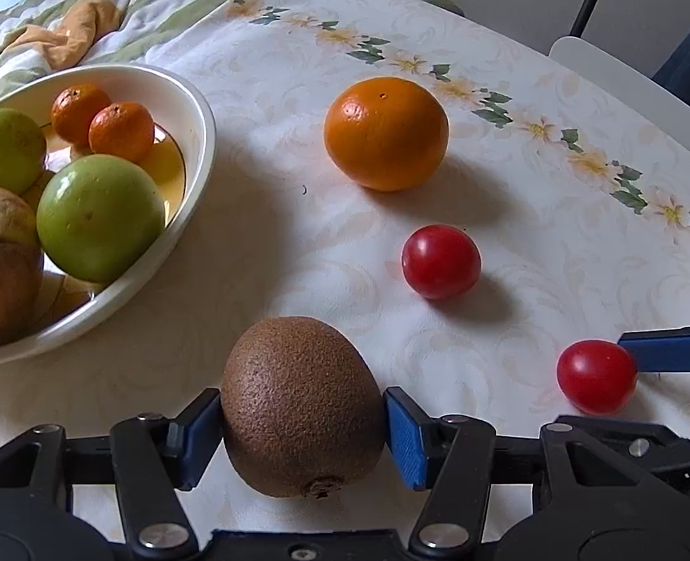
The scene depth at the spot at pixel x=287, y=126 is 25.5 centimetres.
Between the spot at pixel x=460, y=363 and the spot at pixel x=142, y=151, the one more in the foreground is the spot at pixel x=460, y=363.
The range from the camera to the spot at pixel x=204, y=331 is 18.5 centimetres.
The spot at pixel x=662, y=197 lies at roughly 24.0 centimetres from the camera.
Along the camera's viewing axis, the spot at pixel x=615, y=404 is 15.9 centimetres out.
The estimated depth of the spot at pixel x=77, y=397 from the camera is 16.4 centimetres.
The segment joining the spot at pixel x=662, y=197 and the spot at pixel x=142, y=151 has a length of 29.9 centimetres.
